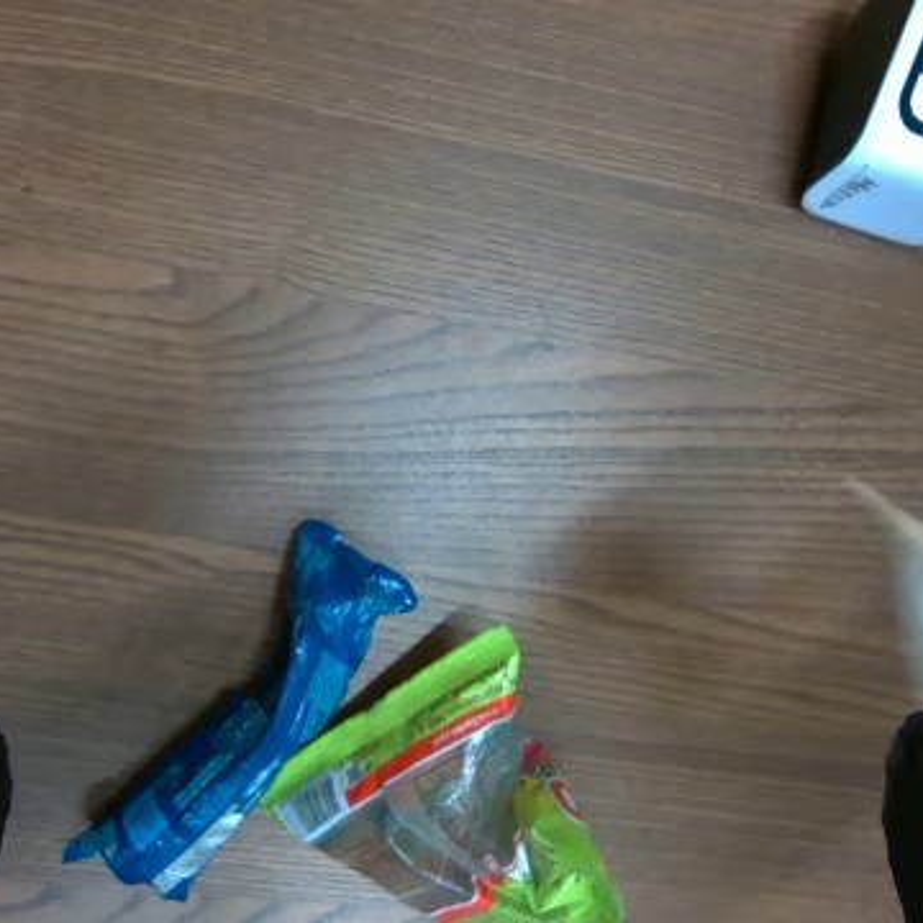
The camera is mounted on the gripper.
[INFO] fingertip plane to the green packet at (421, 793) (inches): 7
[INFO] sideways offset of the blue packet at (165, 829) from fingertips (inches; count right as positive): -4
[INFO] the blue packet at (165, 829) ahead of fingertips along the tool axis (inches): 7
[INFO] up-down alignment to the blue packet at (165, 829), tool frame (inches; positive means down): 8
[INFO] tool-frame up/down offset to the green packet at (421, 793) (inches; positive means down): 8
